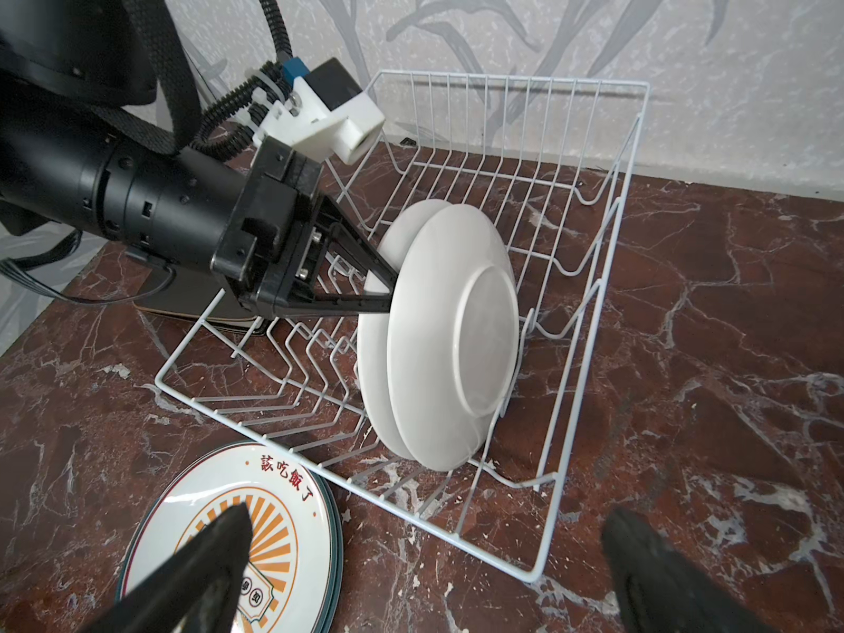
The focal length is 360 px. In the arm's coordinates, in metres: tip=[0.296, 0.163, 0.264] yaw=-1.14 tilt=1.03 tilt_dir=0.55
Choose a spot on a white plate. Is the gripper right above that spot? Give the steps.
White plate: at (453, 315)
Spot straight below the gripper: (464, 539)
Gap right in the picture ≈ 0.006 m, after correcting for the viewing angle (in raw pixels, the point is left of the landing spot)
Gap up in the picture ≈ 0.125 m
Picture right, in the arm's axes = (cos(yaw), sin(yaw)) = (cos(-1.14), sin(-1.14)) = (0.418, -0.909)
Picture up, in the arm's axes = (-sin(yaw), cos(yaw)) = (0.909, 0.418)
Move = gap right × picture right + gap up × picture up = 0.006 × (0.418, -0.909) + 0.125 × (0.909, 0.418) = (0.116, 0.047) m
Goal = tip + move = (0.296, 0.163) + (0.116, 0.047) = (0.412, 0.210) m
Length of the move = √(0.116² + 0.047²) = 0.125 m
Lined up (within 0.02 m)? 0.125 ≥ 0.02, so no
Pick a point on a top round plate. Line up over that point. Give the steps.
Top round plate: at (246, 476)
Spot straight below the gripper: (464, 539)
Gap right in the picture ≈ -0.220 m
Gap up in the picture ≈ 0.057 m
Picture right, in the arm's axes = (cos(yaw), sin(yaw)) = (cos(-1.14), sin(-1.14)) = (0.418, -0.909)
Picture up, in the arm's axes = (-sin(yaw), cos(yaw)) = (0.909, 0.418)
Move = gap right × picture right + gap up × picture up = -0.220 × (0.418, -0.909) + 0.057 × (0.909, 0.418) = (-0.040, 0.224) m
Goal = tip + move = (0.296, 0.163) + (-0.040, 0.224) = (0.256, 0.387) m
Length of the move = √((-0.040)² + 0.224²) = 0.228 m
Lined up to begin with (within 0.02 m)? 0.228 ≥ 0.02, so no
